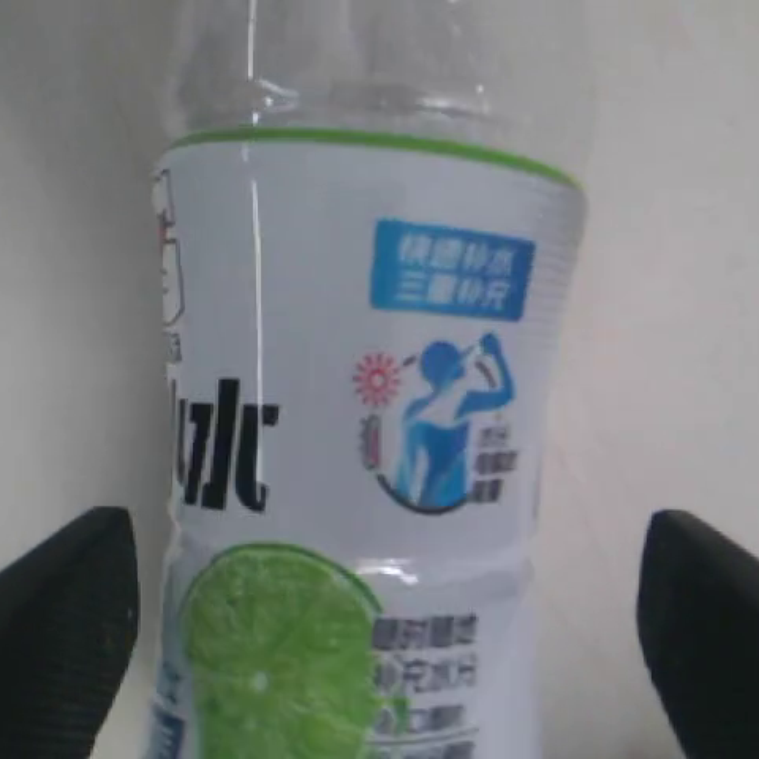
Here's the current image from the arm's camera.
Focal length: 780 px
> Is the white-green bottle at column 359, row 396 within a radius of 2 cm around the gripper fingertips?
no
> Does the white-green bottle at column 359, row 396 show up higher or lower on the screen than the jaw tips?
higher
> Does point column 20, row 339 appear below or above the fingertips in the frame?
above
